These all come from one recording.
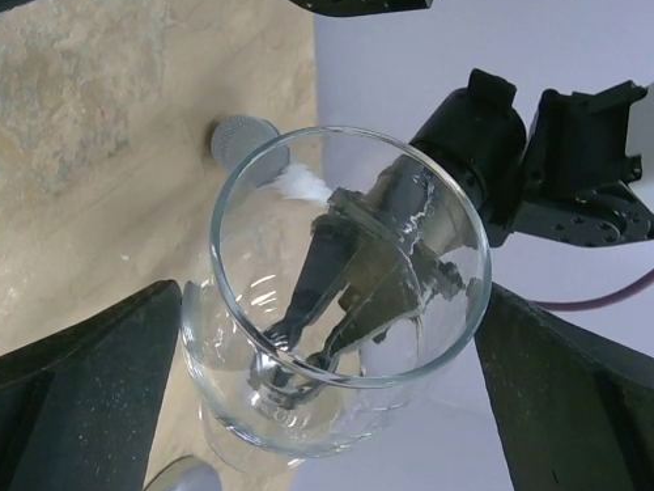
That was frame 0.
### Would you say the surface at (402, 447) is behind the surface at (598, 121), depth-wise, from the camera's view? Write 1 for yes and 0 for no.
1

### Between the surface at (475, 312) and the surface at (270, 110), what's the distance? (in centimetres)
34.1 cm

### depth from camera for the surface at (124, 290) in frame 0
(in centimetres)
30.7 cm

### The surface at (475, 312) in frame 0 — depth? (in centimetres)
12.3 cm

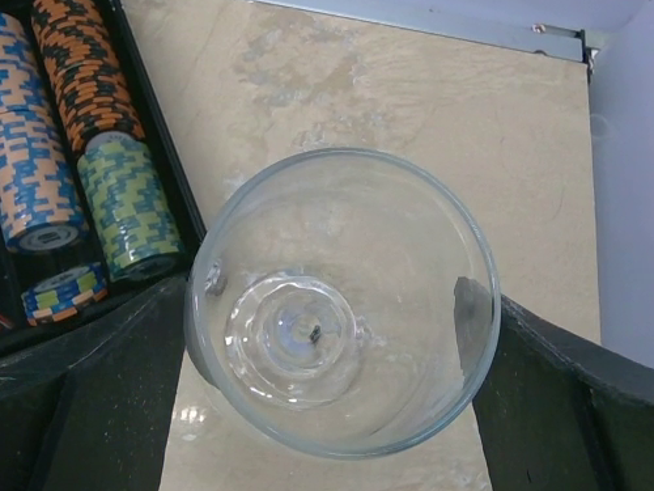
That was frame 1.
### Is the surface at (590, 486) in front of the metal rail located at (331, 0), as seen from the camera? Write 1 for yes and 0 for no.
1

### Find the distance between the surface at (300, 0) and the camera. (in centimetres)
36.9 cm

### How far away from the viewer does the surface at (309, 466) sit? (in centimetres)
27.6 cm

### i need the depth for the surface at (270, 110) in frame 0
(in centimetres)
42.8 cm

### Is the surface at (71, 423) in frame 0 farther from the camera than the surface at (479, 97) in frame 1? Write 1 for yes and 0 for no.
0

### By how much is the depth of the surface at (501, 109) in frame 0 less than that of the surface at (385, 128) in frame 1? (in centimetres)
4.5 cm

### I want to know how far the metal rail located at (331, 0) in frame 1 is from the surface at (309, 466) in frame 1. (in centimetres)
31.2 cm

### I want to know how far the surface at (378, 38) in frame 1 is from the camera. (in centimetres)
36.0 cm

